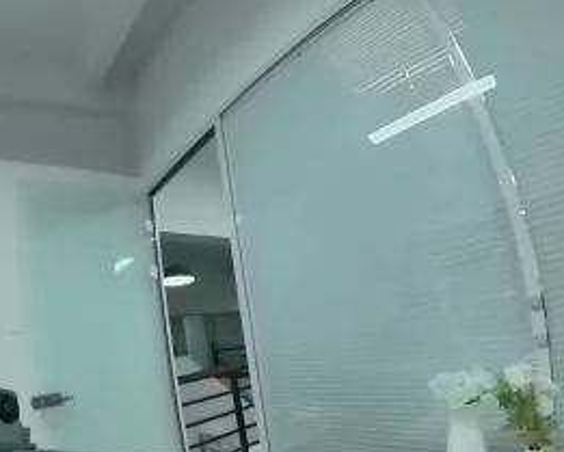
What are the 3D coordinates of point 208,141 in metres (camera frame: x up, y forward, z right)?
(0.516, 1.957, -0.433)

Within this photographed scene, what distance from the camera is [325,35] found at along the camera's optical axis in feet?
4.404

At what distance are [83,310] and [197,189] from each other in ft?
3.480

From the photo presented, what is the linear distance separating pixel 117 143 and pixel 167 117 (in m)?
0.545

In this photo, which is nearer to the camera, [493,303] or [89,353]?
[493,303]

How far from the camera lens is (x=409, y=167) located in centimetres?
102.9

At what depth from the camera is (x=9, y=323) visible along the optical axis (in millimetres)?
1411

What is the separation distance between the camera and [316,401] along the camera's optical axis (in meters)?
1.118

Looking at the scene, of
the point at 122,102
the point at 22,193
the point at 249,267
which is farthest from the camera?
the point at 122,102

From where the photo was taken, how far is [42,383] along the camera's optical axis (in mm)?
1391

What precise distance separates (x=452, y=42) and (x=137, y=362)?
2245 mm

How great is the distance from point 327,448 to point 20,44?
3316 mm

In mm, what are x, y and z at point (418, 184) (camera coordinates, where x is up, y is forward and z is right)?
(137, 999, 419)

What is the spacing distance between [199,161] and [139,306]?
1.034 metres

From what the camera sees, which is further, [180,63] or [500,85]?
[180,63]

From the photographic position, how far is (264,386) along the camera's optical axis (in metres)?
1.313

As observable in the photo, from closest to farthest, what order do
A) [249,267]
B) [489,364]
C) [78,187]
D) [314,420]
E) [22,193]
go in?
[489,364]
[314,420]
[249,267]
[22,193]
[78,187]

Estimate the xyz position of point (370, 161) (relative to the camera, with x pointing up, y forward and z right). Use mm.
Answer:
(227, 1128, 302)

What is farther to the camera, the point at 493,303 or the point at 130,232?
the point at 130,232

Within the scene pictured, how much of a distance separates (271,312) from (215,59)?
1.494 meters

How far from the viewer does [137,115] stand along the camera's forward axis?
8.614ft

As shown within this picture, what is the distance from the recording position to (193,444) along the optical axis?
1.901 metres

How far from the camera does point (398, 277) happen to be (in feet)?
3.266
